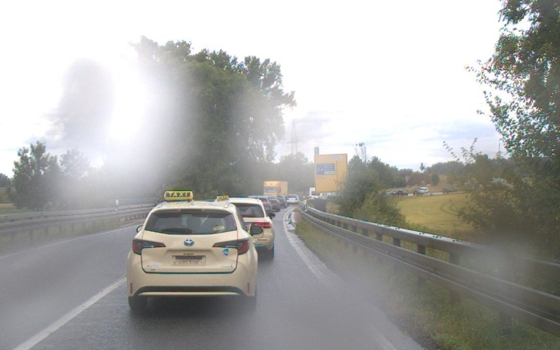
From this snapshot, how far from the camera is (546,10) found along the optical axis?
15.9 metres

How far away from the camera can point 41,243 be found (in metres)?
25.6

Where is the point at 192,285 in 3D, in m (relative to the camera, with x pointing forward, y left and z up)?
(10.01, 1.11, -1.32)

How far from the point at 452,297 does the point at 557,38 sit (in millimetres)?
7277

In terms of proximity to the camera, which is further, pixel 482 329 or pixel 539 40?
pixel 539 40

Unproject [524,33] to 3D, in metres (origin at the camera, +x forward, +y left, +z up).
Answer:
(15.56, -4.67, 2.58)

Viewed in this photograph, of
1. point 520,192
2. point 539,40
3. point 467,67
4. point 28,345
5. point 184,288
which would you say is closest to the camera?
point 28,345

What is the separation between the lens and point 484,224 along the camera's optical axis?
1388 cm

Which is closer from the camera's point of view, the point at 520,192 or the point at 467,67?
the point at 520,192

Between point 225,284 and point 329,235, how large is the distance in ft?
55.3

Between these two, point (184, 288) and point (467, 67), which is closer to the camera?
point (184, 288)

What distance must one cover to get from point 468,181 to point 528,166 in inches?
81.9

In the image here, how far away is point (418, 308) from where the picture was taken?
10.3 metres

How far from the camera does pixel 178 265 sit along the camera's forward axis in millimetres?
10034

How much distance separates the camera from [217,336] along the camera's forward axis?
9133 mm

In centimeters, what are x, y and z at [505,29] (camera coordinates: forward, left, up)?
(1848, -513, 315)

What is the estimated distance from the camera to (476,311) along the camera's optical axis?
950 cm

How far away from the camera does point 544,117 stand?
12.4 meters

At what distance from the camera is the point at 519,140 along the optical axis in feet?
45.3

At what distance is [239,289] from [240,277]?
14cm

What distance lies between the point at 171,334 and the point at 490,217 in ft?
21.7

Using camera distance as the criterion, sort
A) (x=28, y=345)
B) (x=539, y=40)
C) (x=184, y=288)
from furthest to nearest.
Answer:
(x=539, y=40)
(x=184, y=288)
(x=28, y=345)

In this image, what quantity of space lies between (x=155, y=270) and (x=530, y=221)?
706cm
